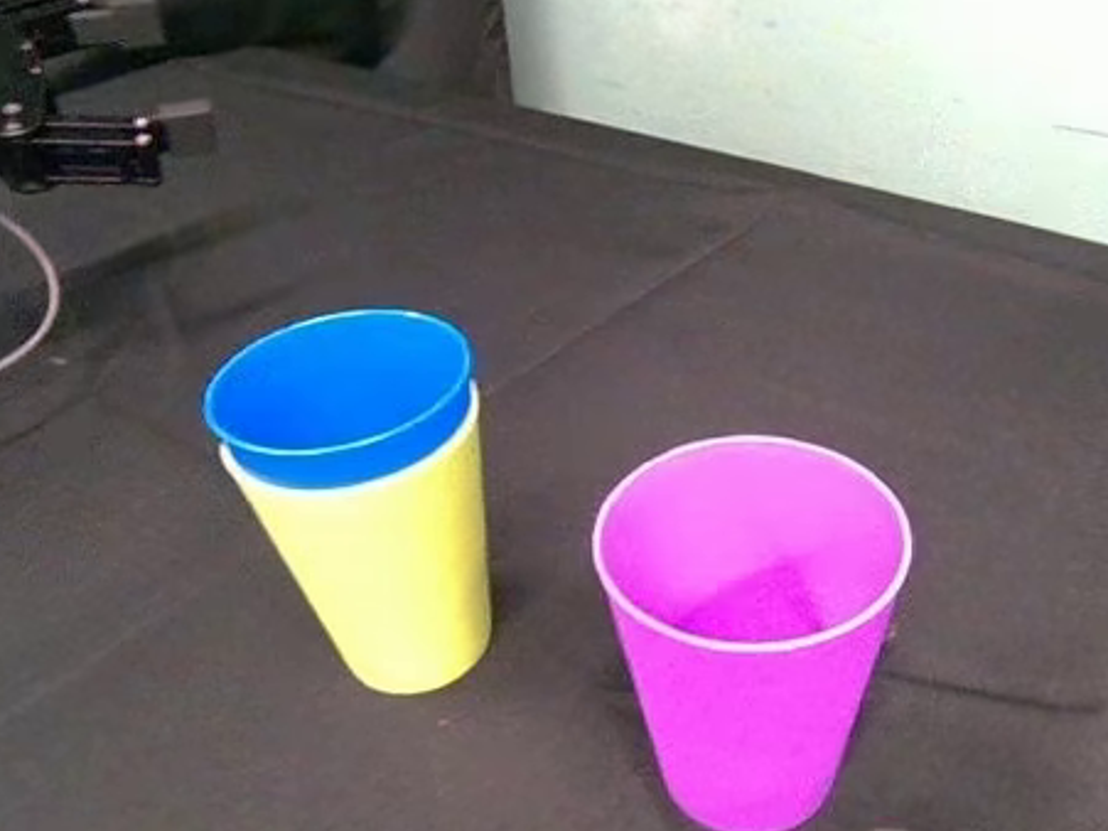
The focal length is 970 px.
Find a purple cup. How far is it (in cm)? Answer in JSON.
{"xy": [750, 551], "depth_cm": 23.5}
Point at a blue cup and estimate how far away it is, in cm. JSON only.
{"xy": [340, 399], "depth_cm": 26.1}
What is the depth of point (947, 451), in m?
0.341
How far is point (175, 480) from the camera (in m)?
0.365
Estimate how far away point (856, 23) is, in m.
0.739
